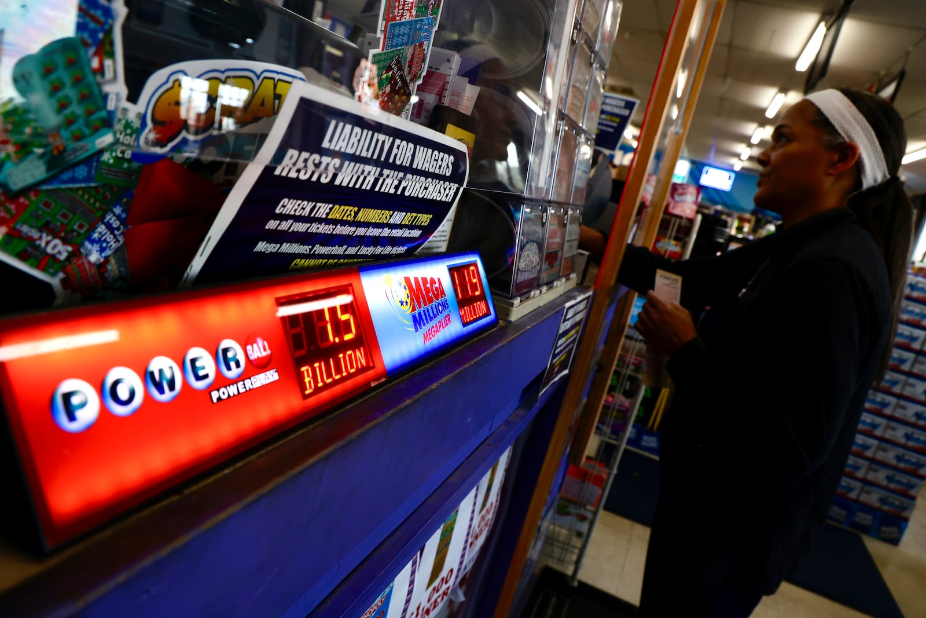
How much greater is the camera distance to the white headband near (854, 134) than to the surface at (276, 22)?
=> About 62.8 cm.
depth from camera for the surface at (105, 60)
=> About 34.2 cm.
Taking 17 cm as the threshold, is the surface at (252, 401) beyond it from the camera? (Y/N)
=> Y.
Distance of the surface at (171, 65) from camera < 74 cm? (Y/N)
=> Y.
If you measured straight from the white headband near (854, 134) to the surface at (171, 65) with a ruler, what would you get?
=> About 111.7 cm.
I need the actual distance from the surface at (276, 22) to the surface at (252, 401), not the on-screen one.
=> About 26.5 cm.
